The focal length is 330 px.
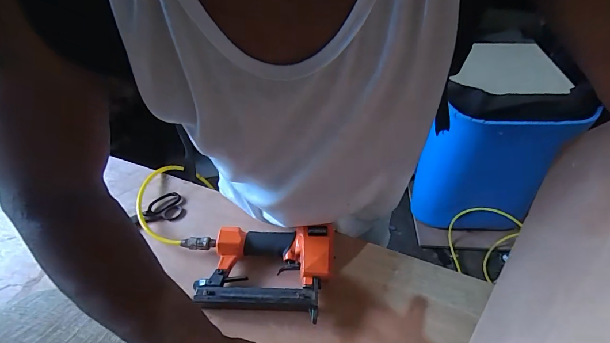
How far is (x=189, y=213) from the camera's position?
24.88 inches

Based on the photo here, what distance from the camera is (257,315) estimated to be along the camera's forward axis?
498 millimetres

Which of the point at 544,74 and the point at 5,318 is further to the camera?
the point at 544,74

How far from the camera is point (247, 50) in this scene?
0.740ft

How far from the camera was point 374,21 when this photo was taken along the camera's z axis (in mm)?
214

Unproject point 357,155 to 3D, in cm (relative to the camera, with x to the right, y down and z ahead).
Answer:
(5.2, -1.6, 33.1)

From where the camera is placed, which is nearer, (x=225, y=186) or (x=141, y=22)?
(x=141, y=22)

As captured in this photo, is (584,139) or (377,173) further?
(377,173)

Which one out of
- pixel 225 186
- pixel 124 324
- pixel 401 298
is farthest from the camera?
pixel 225 186

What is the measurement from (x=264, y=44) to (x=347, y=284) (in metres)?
0.428

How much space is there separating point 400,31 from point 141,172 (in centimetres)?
61.1

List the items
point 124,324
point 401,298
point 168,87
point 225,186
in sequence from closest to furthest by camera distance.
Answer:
point 168,87, point 124,324, point 401,298, point 225,186

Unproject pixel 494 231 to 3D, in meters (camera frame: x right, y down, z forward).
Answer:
(0.741, 0.236, 1.294)

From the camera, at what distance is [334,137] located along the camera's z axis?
0.992ft

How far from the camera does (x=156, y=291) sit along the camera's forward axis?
1.100 feet

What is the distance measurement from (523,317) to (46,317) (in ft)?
1.618

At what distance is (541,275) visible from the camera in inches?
10.04

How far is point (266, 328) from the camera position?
48.6 centimetres

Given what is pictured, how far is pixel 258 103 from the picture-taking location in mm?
257

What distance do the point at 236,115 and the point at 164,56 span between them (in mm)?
66

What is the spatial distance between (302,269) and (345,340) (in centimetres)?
11.7

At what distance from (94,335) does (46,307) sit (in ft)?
0.271

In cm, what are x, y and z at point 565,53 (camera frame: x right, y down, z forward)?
(89.4, -40.4, 113.5)
